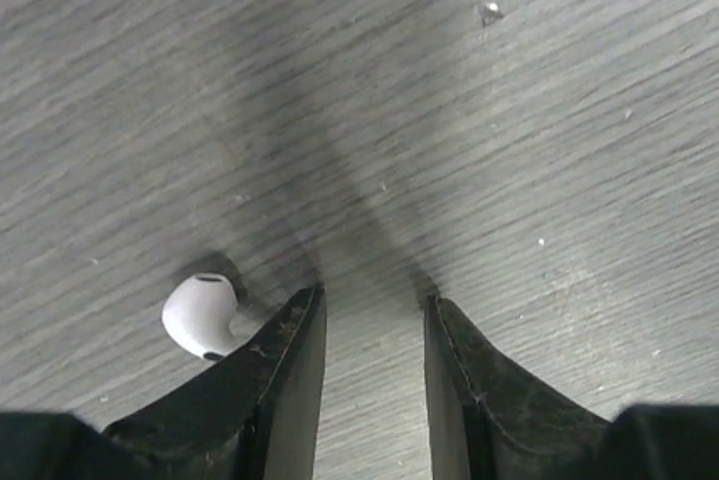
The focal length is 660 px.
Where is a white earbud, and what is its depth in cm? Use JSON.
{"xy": [201, 315], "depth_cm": 13.6}
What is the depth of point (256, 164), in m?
0.130
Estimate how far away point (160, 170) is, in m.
0.129
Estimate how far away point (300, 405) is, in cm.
10.1
